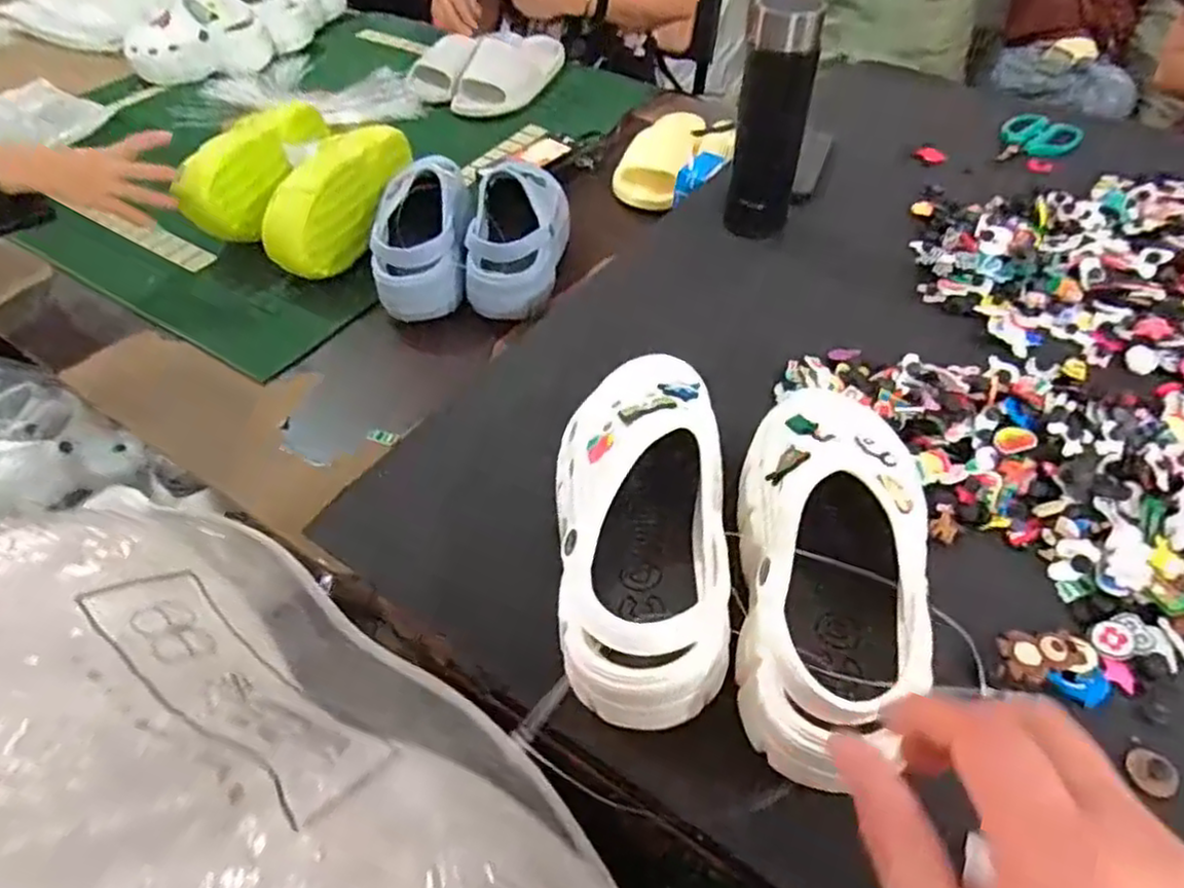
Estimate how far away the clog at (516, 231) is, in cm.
83.5
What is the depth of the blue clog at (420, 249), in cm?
84.2
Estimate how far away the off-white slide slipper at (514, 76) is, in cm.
120.8
